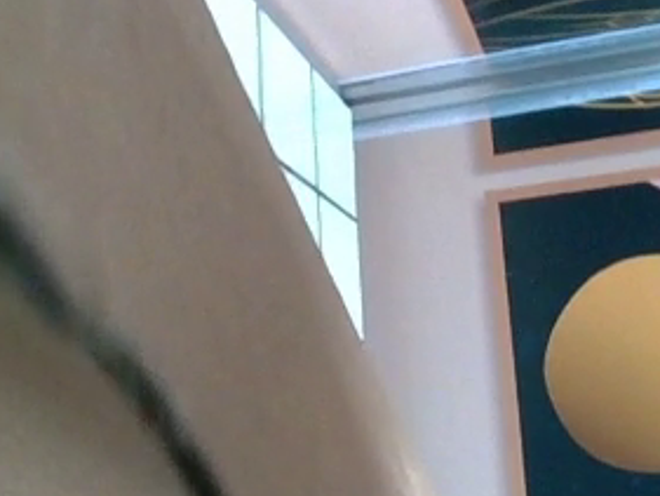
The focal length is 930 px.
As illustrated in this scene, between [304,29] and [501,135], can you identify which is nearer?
[304,29]

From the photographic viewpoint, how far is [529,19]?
2.419 feet

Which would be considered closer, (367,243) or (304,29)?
(304,29)

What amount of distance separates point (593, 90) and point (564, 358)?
0.228 meters

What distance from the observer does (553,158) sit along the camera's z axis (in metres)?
0.798

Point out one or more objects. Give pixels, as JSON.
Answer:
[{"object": "worktop", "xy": [76, 38]}]

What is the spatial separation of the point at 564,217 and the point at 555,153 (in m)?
0.057

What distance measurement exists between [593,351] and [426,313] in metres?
0.144

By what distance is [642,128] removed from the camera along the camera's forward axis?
0.780m

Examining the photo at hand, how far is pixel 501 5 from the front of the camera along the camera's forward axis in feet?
2.341

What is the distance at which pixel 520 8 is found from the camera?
0.719m

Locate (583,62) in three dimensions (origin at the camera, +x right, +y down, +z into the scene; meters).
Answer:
(0.215, -0.156, 0.783)

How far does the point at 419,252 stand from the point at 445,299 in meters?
0.048

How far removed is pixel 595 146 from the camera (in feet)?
2.587

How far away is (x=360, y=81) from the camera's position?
827 millimetres

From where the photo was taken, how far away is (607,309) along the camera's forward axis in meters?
0.757

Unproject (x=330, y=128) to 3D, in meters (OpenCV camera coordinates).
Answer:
(0.001, -0.092, 0.725)
